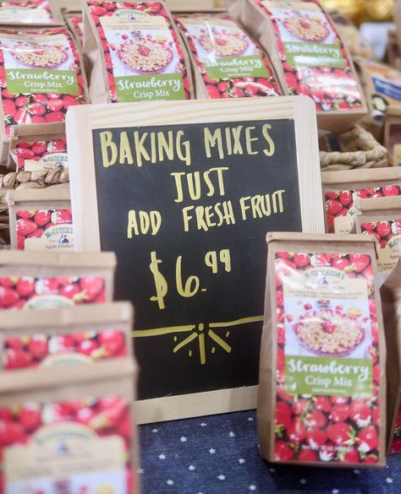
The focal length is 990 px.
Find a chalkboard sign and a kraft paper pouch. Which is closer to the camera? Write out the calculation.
Chalkboard sign: at (194, 232), depth: about 98.8 cm
Kraft paper pouch: at (321, 353), depth: about 89.1 cm
Depths: 89.1 < 98.8
Closer: kraft paper pouch
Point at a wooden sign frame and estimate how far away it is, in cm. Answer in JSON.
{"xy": [188, 116], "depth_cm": 99.1}
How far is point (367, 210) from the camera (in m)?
1.015
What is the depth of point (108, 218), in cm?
96.0
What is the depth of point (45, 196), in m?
0.977
